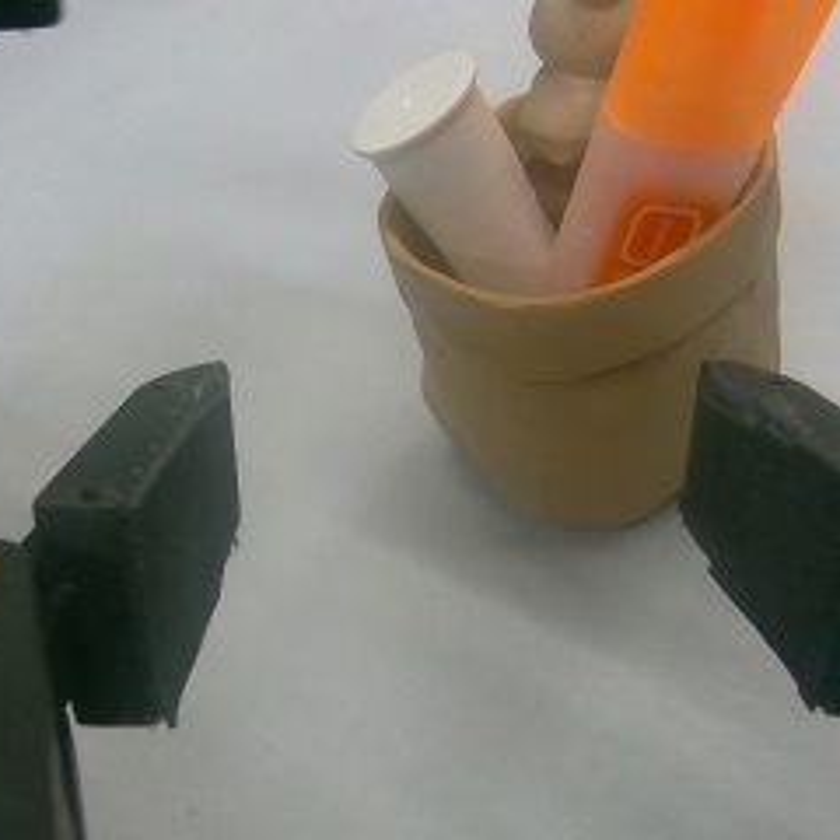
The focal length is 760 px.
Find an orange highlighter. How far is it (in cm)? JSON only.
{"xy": [715, 54], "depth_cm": 11.1}
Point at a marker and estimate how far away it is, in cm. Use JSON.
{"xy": [428, 131], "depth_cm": 13.3}
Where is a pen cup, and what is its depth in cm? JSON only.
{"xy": [554, 376], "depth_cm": 13.7}
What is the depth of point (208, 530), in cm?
9.0
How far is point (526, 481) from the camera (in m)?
0.17
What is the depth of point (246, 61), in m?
0.41
